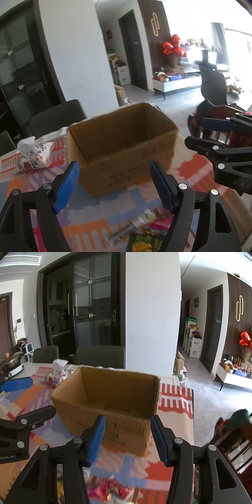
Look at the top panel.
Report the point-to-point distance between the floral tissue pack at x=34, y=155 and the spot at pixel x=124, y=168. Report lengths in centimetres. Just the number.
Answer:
38.0
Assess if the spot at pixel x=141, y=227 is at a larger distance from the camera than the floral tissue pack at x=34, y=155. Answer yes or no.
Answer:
No.
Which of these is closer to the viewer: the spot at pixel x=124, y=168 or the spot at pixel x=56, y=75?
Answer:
spot at pixel x=124, y=168
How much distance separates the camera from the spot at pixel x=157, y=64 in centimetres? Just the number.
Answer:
226.6
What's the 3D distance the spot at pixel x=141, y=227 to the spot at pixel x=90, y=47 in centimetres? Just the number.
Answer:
144.4
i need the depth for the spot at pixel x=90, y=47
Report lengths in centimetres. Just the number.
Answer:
105.9
